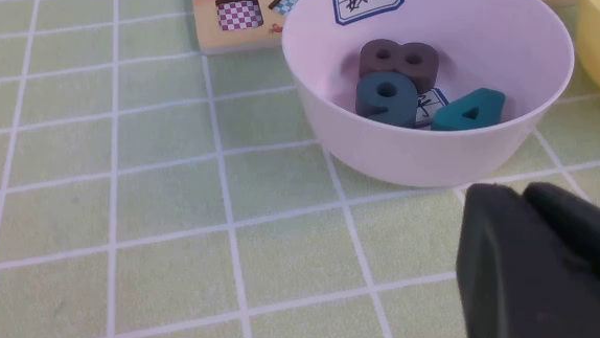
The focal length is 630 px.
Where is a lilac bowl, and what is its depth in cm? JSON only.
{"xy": [431, 151], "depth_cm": 24.3}
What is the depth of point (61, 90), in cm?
34.3
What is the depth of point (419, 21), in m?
0.332
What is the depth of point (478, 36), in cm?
31.7
